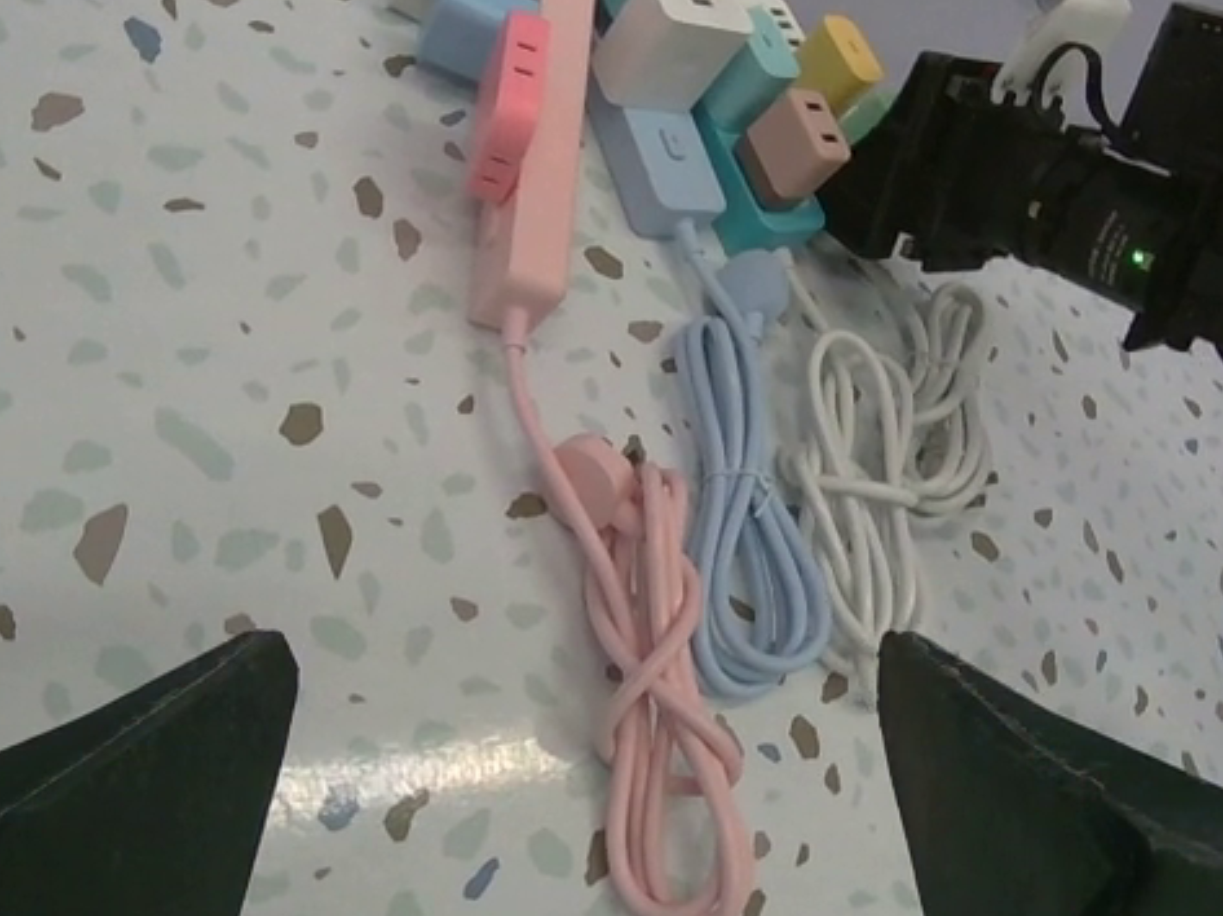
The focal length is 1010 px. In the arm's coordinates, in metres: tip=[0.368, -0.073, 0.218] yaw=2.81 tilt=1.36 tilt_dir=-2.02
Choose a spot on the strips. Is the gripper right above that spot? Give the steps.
Strips: at (673, 172)
Going straight down, the gripper lands at: (280, 841)
Error right in the picture ≈ 0.129 m
Error up in the picture ≈ 0.312 m
Picture right, in the arm's axes = (cos(yaw), sin(yaw)) = (cos(2.81), sin(2.81)) = (-0.946, 0.326)
Picture up, in the arm's axes = (-sin(yaw), cos(yaw)) = (-0.326, -0.946)
Move = error right × picture right + error up × picture up = 0.129 × (-0.946, 0.326) + 0.312 × (-0.326, -0.946) = (-0.224, -0.253) m
New position = tip + move = (0.368, -0.073) + (-0.224, -0.253) = (0.144, -0.326) m
Distance to move = √((-0.224)² + (-0.253)²) = 0.338 m
Lined up (within 0.02 m)? 0.338 ≥ 0.02, so no
